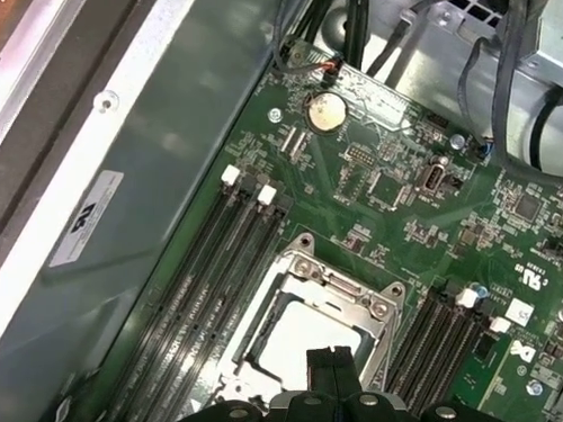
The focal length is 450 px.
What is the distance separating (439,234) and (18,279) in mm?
203

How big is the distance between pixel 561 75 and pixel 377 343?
15.2 cm

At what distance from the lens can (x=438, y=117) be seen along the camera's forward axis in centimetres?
23.4

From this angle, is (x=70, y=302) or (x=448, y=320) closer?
(x=70, y=302)

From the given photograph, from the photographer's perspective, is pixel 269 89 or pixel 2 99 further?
pixel 2 99

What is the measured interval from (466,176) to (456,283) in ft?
0.192

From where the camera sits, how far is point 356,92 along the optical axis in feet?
0.785

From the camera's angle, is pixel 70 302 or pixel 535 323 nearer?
pixel 70 302

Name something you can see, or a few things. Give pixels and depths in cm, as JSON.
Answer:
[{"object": "coin cell battery", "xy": [324, 113], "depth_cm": 23.4}, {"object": "cpu", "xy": [286, 338], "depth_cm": 23.0}]

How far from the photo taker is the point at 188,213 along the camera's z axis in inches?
9.40

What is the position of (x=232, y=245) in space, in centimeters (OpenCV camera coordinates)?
(-2.5, 1.8, 23.6)

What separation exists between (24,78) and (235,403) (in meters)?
0.241

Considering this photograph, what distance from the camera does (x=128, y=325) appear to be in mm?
238

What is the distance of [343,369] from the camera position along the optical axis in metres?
0.132

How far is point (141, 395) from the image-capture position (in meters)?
0.237

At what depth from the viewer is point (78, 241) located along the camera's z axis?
0.430 ft

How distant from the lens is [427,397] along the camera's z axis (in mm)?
235

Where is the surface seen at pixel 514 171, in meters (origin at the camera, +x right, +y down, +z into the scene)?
(0.123, -0.021, 0.229)
